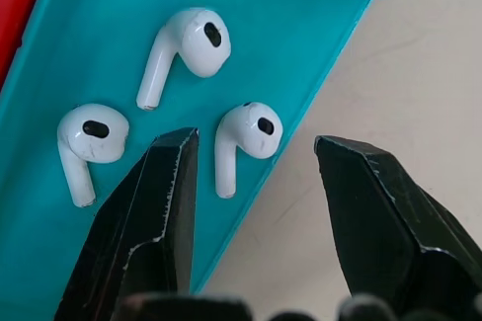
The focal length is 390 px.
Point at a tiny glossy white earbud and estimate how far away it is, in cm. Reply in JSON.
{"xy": [251, 126], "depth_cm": 11.0}
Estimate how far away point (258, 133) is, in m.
0.111
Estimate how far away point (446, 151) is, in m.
0.143
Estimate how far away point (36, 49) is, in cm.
9.1
